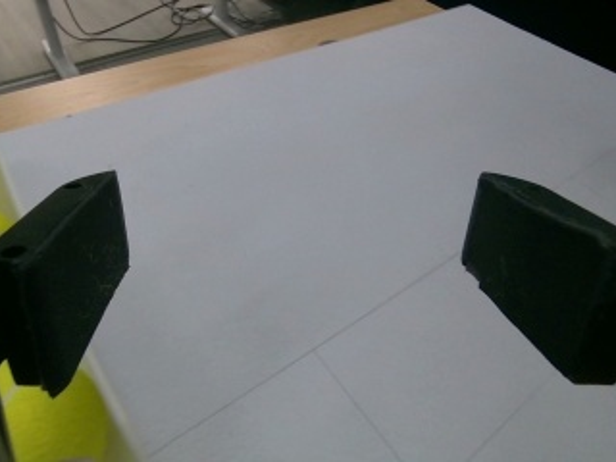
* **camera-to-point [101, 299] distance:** 83 mm
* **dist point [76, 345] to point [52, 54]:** 1963 mm
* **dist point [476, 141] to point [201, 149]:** 261 mm
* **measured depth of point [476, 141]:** 417 mm
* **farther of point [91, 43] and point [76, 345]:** point [91, 43]
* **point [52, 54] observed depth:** 1598 mm
